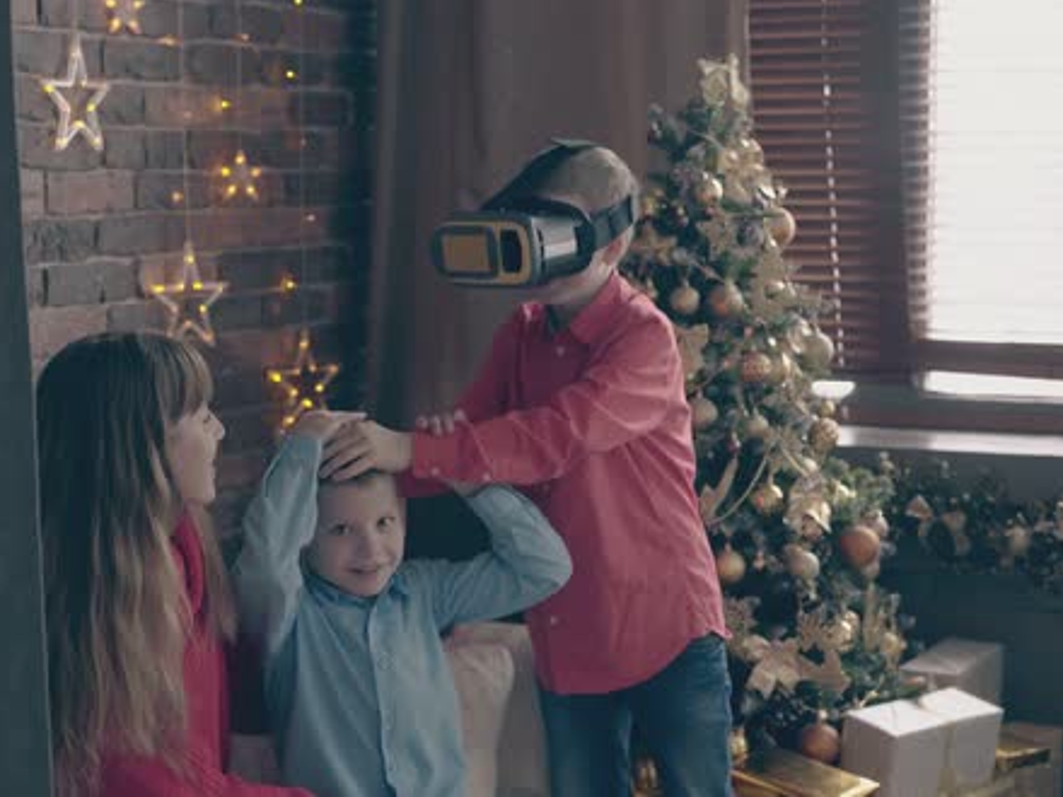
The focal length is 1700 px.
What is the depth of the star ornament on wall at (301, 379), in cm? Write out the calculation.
Edge pixels: (275, 422), (339, 365)
Physical size ≈ 16.5 cm
Size in pixels = √((339 − 275)² + (422 − 365)²) = 86 px
Depth = focal length × physical size ÷ size in pixels = 1700 × 16.5 ÷ 86 = 326.2 cm
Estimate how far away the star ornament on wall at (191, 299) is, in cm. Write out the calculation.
Edge pixels: (156, 268), (216, 335)
Physical size ≈ 15.5 cm
Size in pixels = √((216 − 156)² + (335 − 268)²) = 90 px
Depth = focal length × physical size ÷ size in pixels = 1700 × 15.5 ÷ 90 = 292.8 cm
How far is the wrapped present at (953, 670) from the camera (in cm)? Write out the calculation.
Edge pixels: (903, 666), (1003, 685)
Physical size ≈ 18.7 cm
Size in pixels = √((1003 − 903)² + (685 − 666)²) = 102 px
Depth = focal length × physical size ÷ size in pixels = 1700 × 18.7 ÷ 102 = 311.7 cm
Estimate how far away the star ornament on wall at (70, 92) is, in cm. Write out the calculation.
Edge pixels: (72, 35), (99, 152)
Physical size ≈ 18.3 cm
Size in pixels = √((99 − 72)² + (152 − 35)²) = 120 px
Depth = focal length × physical size ÷ size in pixels = 1700 × 18.3 ÷ 120 = 259.2 cm
